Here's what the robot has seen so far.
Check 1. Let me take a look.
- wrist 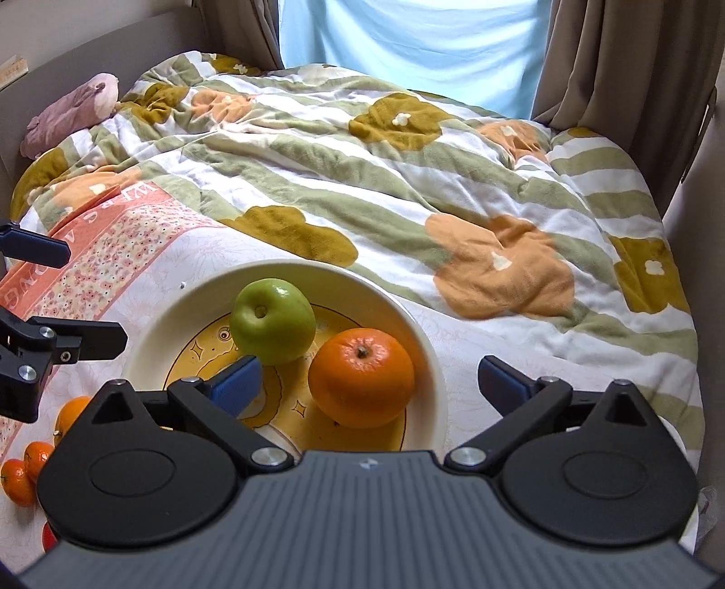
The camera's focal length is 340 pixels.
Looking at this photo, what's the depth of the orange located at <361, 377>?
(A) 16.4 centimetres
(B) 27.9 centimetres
A

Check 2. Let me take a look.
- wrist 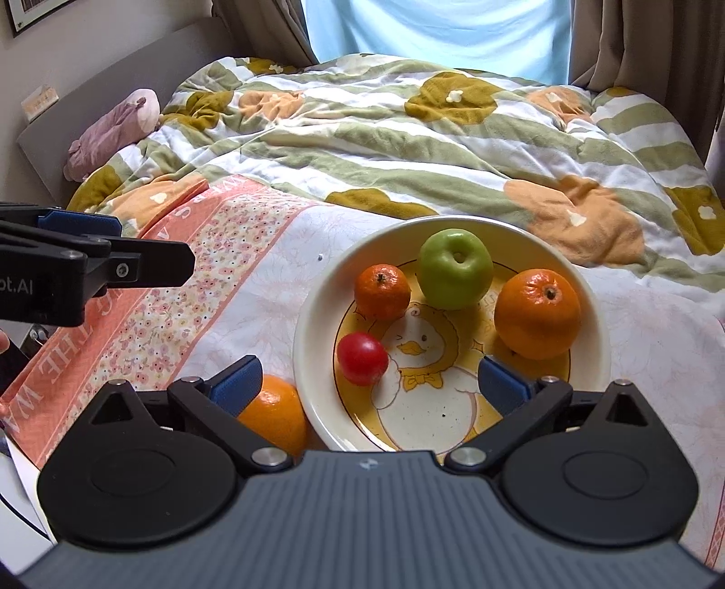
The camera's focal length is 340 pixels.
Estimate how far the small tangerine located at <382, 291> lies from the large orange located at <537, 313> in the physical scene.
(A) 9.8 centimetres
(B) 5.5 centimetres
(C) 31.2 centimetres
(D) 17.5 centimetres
A

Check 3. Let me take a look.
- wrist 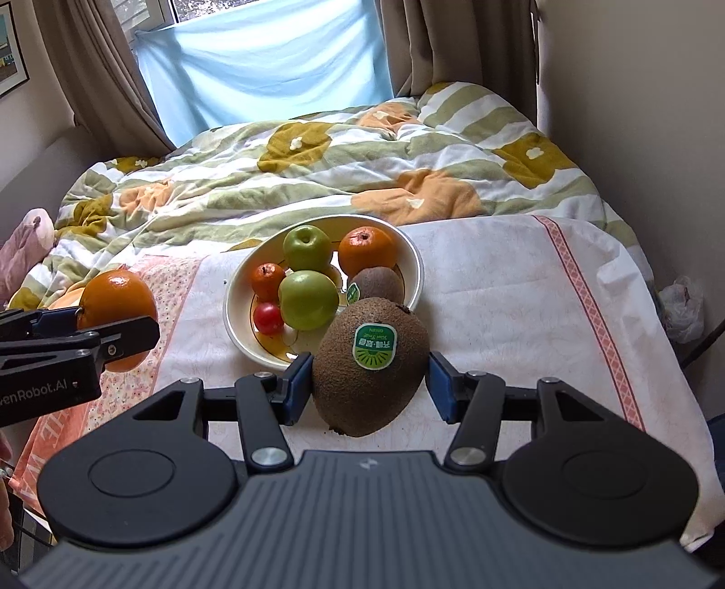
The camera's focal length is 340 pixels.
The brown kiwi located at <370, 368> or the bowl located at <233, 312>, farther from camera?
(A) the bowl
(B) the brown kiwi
A

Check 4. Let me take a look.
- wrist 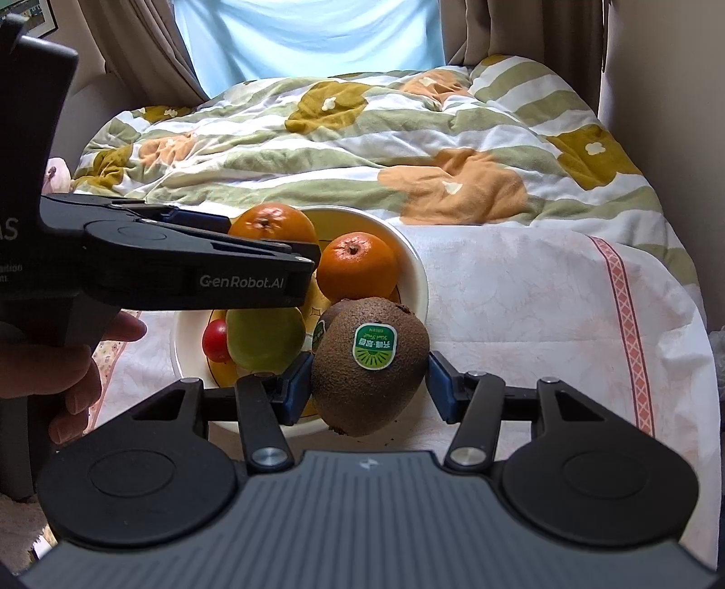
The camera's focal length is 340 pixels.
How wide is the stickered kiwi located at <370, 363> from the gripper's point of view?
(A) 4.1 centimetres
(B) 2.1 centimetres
A

